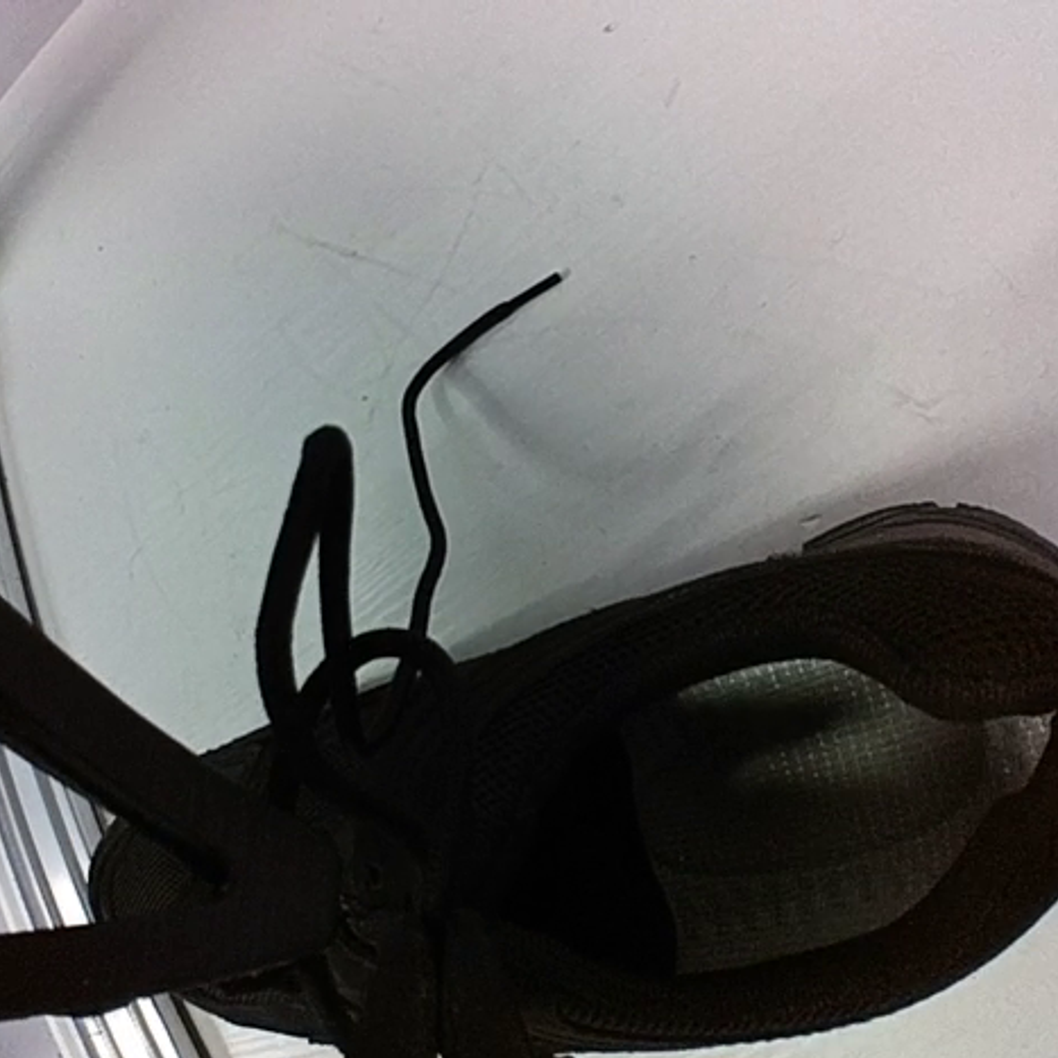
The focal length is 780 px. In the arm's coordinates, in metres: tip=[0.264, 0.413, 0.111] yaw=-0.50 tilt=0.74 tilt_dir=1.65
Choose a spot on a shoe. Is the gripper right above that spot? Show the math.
Shoe: pixel (669, 791)
Where the gripper would land: (460, 935)
Offset right in the picture ≈ 0.015 m
Offset up in the picture ≈ 0.010 m
Picture right, in the arm's axes = (cos(yaw), sin(yaw)) = (cos(-0.50), sin(-0.50)) = (0.878, -0.479)
Picture up, in the arm's axes = (-sin(yaw), cos(yaw)) = (0.479, 0.878)
Move = offset right · picture right + offset up · picture up = 0.015 · (0.878, -0.479) + 0.010 · (0.479, 0.878) = (0.018, 0.002) m
New position = tip + move = (0.264, 0.413) + (0.018, 0.002) = (0.282, 0.415) m
Length of the move = √(0.018² + 0.002²) = 0.018 m
Lined up (within 0.02 m)? 0.018 < 0.02, so yes
